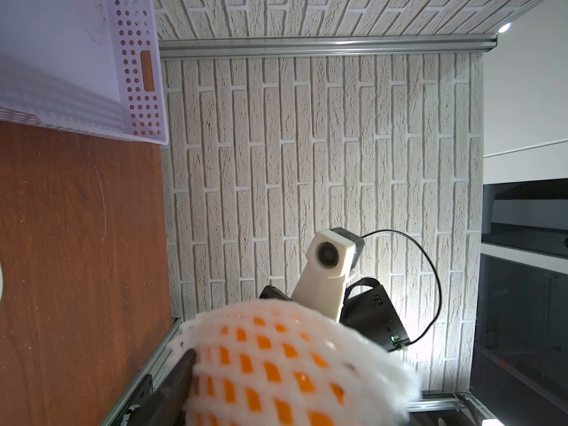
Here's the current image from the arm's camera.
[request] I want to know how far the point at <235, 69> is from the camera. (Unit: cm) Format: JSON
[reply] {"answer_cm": 67.0}
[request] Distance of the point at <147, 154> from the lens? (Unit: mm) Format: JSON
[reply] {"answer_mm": 547}
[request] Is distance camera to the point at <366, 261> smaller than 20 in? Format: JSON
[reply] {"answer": false}
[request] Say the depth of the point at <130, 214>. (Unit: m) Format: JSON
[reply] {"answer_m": 0.465}
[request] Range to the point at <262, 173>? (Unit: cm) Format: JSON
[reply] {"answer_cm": 69.4}
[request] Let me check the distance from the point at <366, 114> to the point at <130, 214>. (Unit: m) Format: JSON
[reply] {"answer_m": 0.649}
